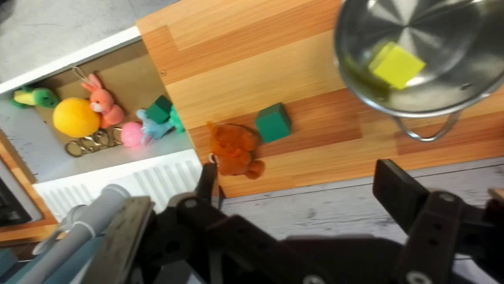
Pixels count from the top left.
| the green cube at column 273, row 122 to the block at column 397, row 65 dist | 0.121 m |
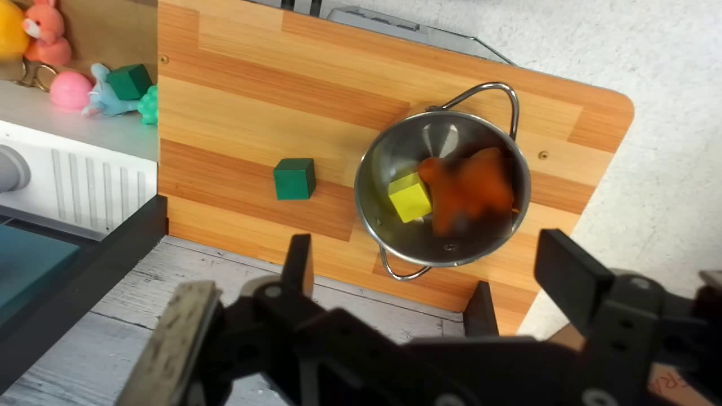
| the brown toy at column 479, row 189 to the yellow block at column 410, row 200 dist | 0.056 m |
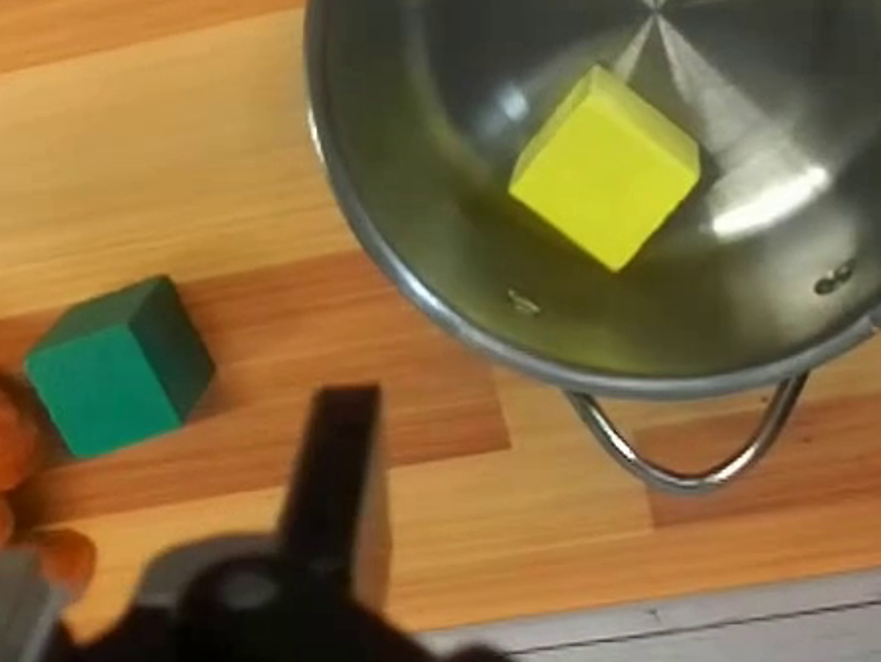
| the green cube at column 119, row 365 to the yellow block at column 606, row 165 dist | 0.122 m |
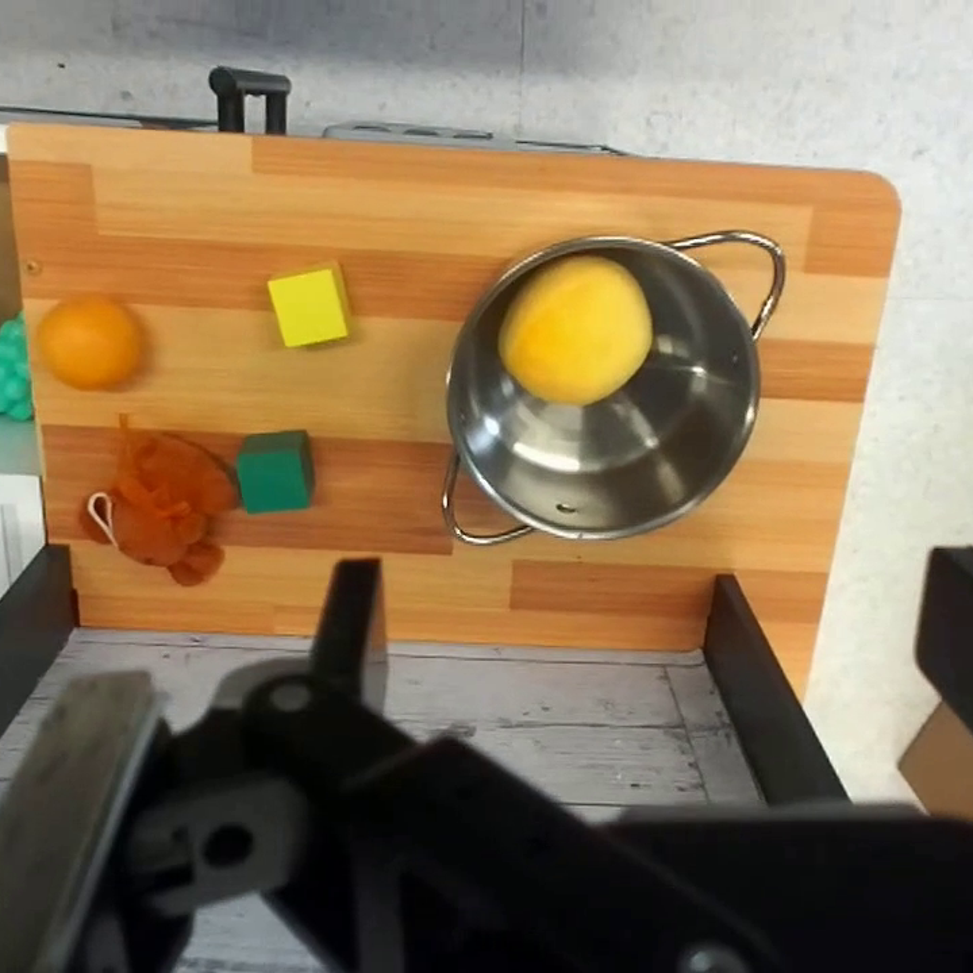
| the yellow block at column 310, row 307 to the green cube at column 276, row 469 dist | 0.075 m |
